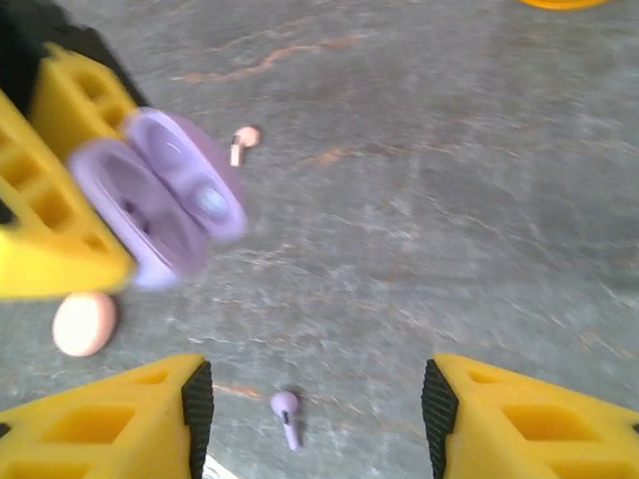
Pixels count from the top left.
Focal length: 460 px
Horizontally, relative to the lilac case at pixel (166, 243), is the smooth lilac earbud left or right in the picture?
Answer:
right
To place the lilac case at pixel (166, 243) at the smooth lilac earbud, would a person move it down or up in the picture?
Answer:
down
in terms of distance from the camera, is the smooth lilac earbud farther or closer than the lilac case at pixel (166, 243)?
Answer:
farther
